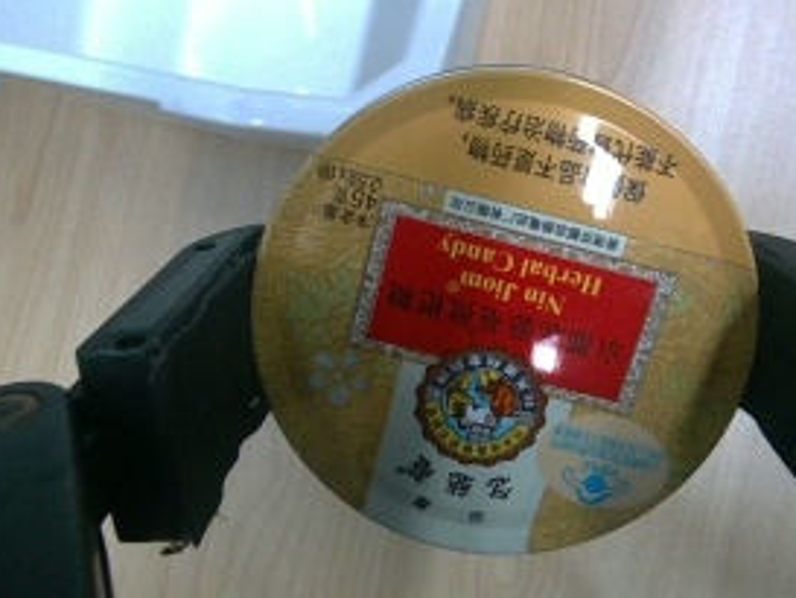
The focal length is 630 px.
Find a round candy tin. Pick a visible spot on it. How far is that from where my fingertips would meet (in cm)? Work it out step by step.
Where the fingertips would meet: pixel (494, 284), depth ≈ 11.2 cm
Round candy tin: pixel (502, 290), depth ≈ 7.9 cm
Ahead = object depth - fingertip depth = 7.9 - 11.2 = -3.3 cm
Right of the fingertips ≈ -0.2 cm
Down from the fingertips ≈ -0.1 cm
Distance = sqrt(ahead^2 + right^2 + down^2) = sqrt((-3.3)^2 + (-0.2)^2 + (-0.1)^2) = 3.3 cm
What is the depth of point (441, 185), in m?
0.08
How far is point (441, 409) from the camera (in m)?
0.08
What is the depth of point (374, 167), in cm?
7.8
